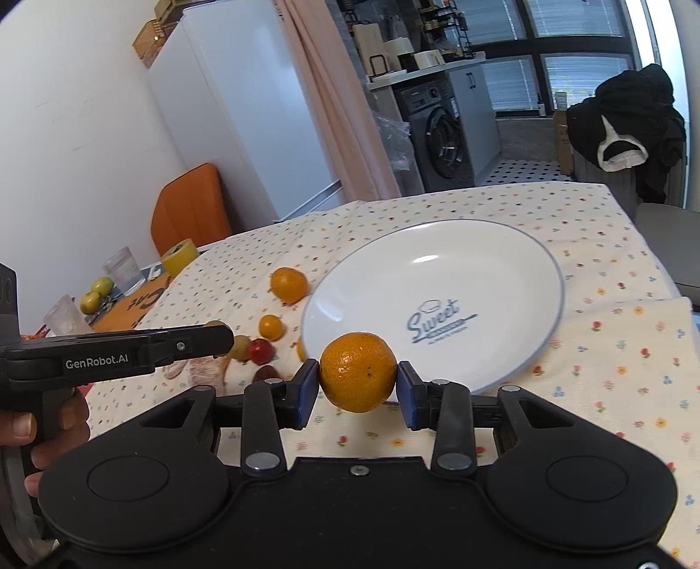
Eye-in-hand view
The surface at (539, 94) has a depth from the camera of 195.8 centimeters.
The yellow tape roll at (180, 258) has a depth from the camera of 57.8 centimeters.
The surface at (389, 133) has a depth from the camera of 139.1 centimeters.
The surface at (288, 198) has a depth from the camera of 111.5 centimeters.
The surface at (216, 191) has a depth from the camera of 106.6 centimeters.
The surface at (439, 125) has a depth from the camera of 167.1 centimeters.
